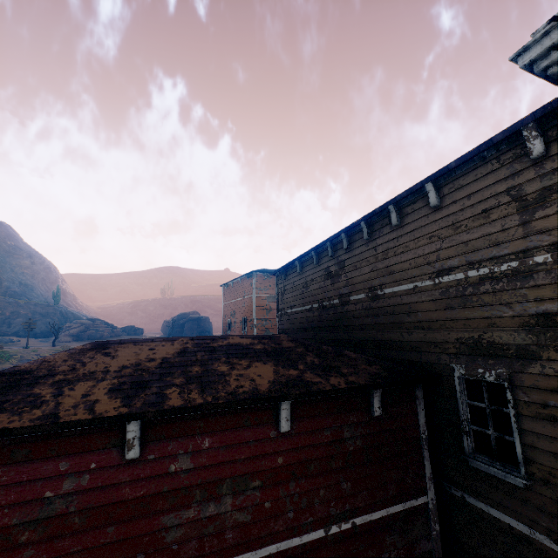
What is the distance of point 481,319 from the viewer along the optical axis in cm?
495

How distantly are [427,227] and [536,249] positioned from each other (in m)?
2.06

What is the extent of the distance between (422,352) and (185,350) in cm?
500

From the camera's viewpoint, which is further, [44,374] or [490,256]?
[490,256]

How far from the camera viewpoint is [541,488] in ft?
13.3

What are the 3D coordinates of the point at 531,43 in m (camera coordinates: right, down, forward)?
(3.65, -3.41, 4.04)

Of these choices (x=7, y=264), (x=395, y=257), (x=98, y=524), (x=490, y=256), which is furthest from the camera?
(x=7, y=264)

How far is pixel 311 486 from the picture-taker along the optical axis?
4383 millimetres

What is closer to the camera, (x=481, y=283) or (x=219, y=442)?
(x=219, y=442)

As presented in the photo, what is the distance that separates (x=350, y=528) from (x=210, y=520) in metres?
2.31

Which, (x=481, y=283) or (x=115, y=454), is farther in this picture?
(x=481, y=283)

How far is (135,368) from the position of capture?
15.0 ft

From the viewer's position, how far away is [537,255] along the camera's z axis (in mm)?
4211

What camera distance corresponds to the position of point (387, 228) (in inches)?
283

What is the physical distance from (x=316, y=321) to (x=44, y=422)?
8351mm

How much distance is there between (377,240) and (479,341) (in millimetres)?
3466

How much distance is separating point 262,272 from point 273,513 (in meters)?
21.8

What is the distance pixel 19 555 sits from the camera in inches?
122

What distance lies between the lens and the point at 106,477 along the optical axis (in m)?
3.51

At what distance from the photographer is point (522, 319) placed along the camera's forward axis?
437cm

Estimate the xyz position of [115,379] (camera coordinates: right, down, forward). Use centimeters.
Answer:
(-246, 152, 420)

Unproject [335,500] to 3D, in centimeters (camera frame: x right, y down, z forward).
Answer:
(90, 357, 449)

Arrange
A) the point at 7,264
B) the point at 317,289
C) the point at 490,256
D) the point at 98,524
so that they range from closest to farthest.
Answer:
the point at 98,524 → the point at 490,256 → the point at 317,289 → the point at 7,264
